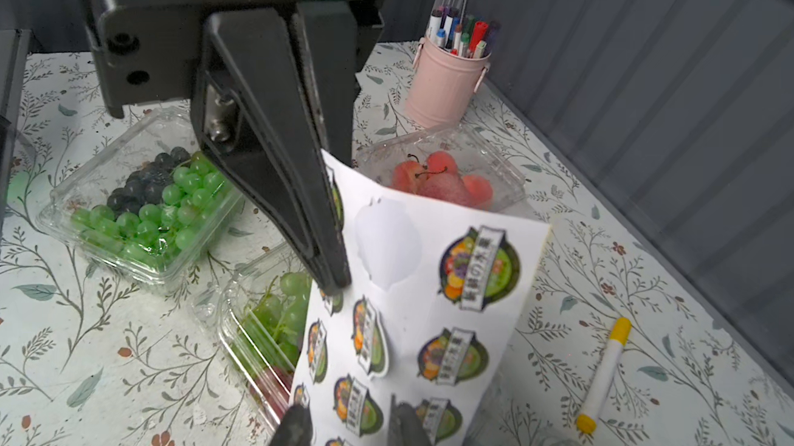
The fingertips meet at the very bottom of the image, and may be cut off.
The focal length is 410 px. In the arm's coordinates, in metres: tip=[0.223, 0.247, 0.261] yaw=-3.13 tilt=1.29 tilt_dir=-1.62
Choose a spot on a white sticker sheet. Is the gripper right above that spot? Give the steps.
White sticker sheet: pixel (421, 316)
Going straight down, the gripper lands: below the picture
Error right in the picture ≈ 0.014 m
Error up in the picture ≈ 0.022 m
Picture right, in the arm's axes = (cos(yaw), sin(yaw)) = (cos(-3.13), sin(-3.13)) = (-1.000, -0.012)
Picture up, in the arm's axes = (-sin(yaw), cos(yaw)) = (0.012, -1.000)
Move = error right × picture right + error up × picture up = 0.014 × (-1.000, -0.012) + 0.022 × (0.012, -1.000) = (-0.014, -0.022) m
Goal = tip + move = (0.223, 0.247) + (-0.014, -0.022) = (0.209, 0.225) m
Length of the move = √((-0.014)² + (-0.022)²) = 0.026 m
Lined up (within 0.02 m)? 0.026 ≥ 0.02, so no
